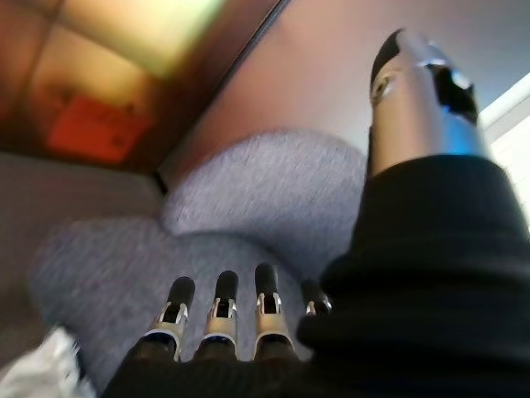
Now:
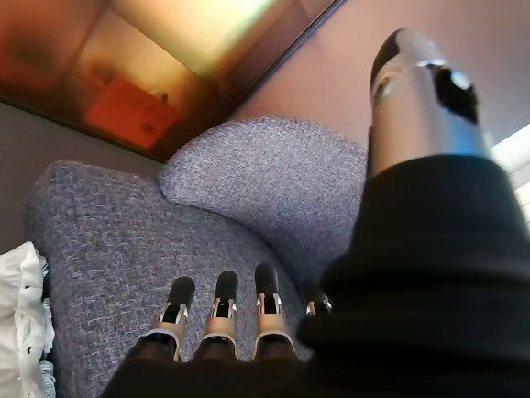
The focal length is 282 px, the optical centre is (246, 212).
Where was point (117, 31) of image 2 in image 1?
[69, 46]
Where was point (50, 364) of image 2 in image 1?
out of view
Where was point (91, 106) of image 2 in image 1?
[52, 129]
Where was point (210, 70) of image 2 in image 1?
[174, 71]
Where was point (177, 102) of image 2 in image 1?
[144, 109]
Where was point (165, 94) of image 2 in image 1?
[130, 104]
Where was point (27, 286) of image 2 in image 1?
[66, 375]
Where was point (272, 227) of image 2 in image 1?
[271, 233]
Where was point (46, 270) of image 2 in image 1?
[76, 348]
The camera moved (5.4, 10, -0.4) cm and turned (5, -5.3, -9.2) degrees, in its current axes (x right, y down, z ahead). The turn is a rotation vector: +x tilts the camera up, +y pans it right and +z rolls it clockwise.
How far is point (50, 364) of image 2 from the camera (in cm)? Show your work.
In image 1: out of view, so can't triangulate
Depth by eye ≈ 34.3 cm
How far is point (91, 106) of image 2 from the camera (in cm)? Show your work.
In image 1: (52, 129)
Lens distortion: small
With the camera's turn undone = (52, 129) rotated by (-5, 5.3, 9.2) degrees = (105, 133)
Parallax in y = 133 - 106 = 27 px
Pixels from centre = 133 - 212 = -79 px
Depth = (focal length · move down - pixels from centre · move ahead) / parallax = (282 · 10 - (-79) · (-0.4)) / 27 = (2820 - 31.6) / 27 = 2788.4 / 27 = 103.3 cm
